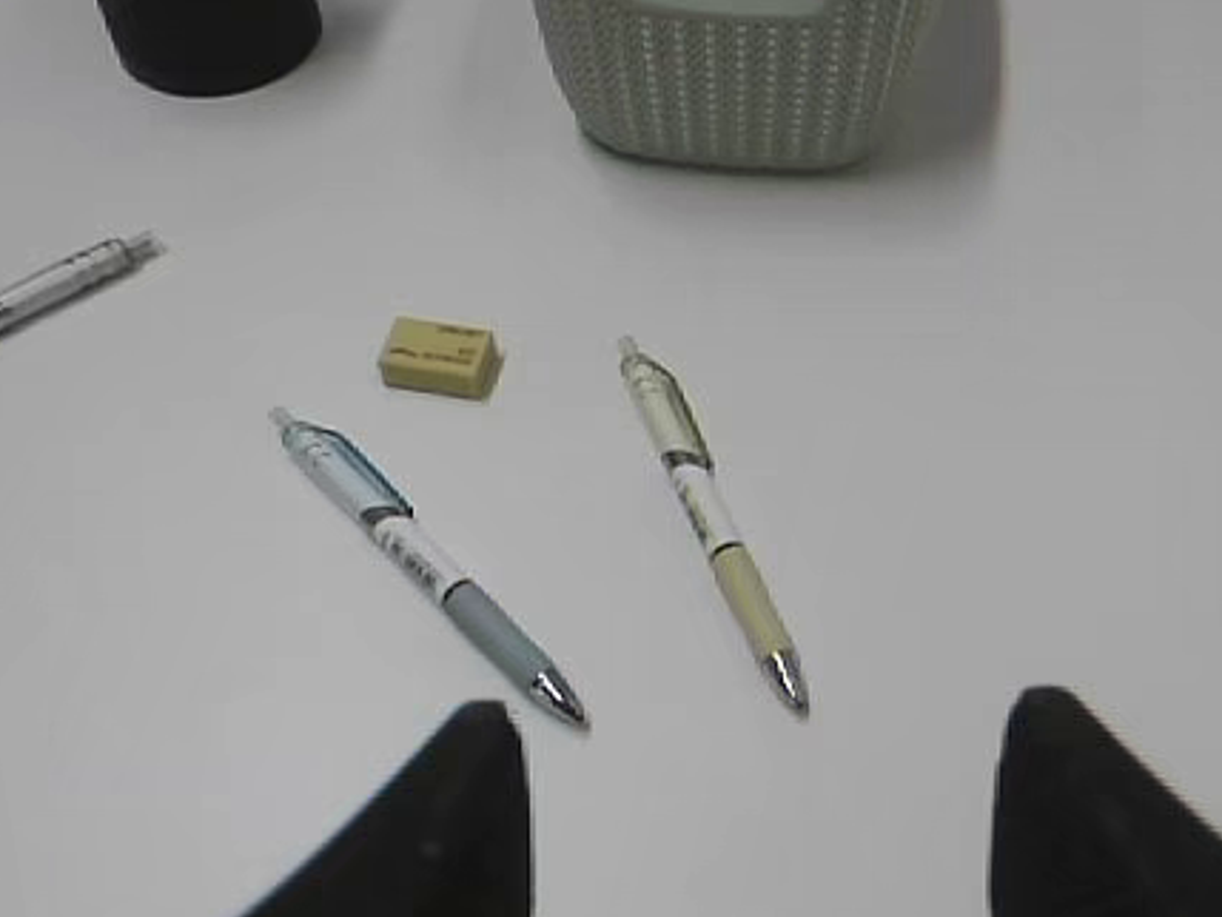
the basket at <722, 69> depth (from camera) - 47 cm
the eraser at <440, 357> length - 4 cm
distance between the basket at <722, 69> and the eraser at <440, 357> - 14 cm
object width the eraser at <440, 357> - 2 cm
